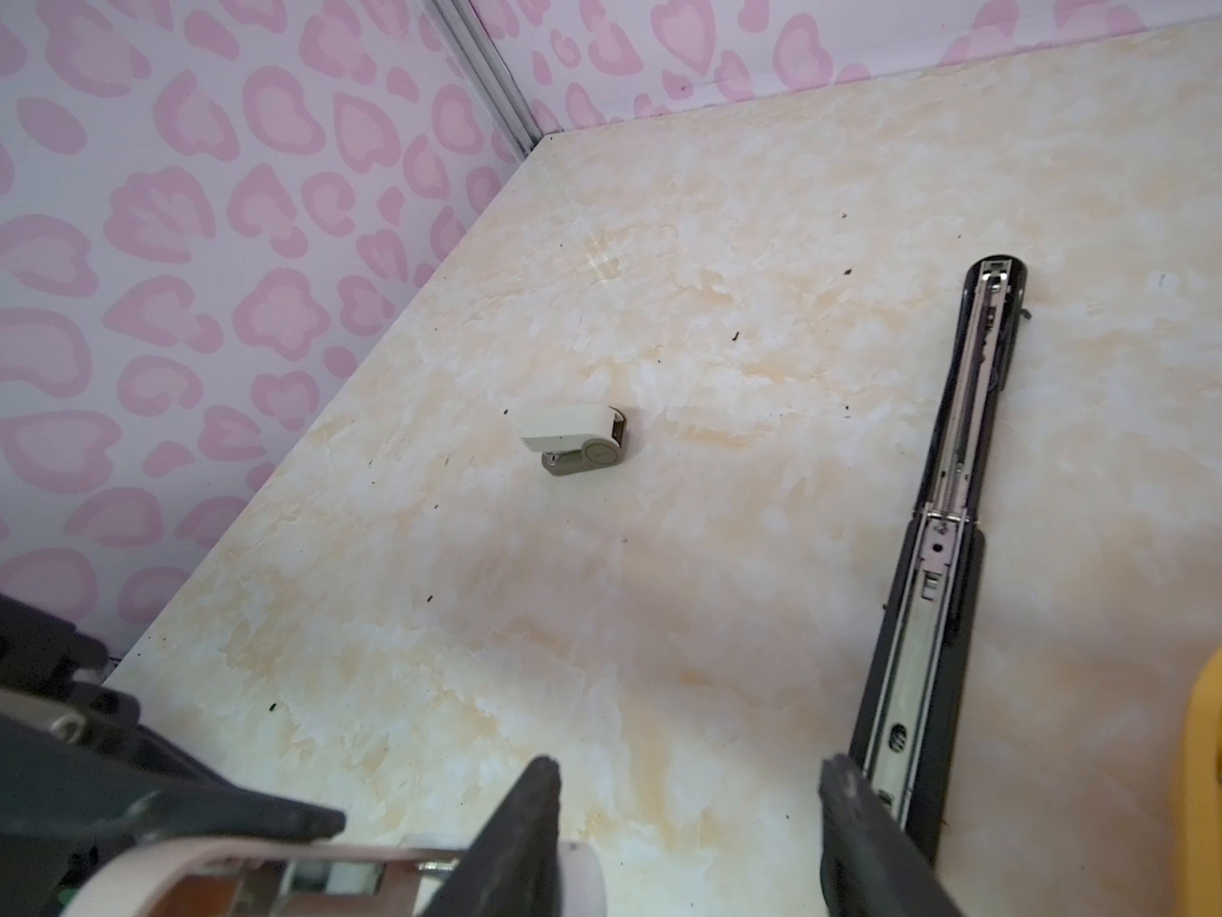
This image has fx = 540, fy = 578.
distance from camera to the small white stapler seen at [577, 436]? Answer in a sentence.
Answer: Along the camera's viewing axis, the small white stapler seen at [577, 436] is 33.0 cm out.
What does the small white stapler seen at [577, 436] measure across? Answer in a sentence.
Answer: The real-world width of the small white stapler seen at [577, 436] is close to 4.1 cm.
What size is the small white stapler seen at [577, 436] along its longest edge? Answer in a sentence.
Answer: The estimated length of the small white stapler seen at [577, 436] is 6.3 cm.
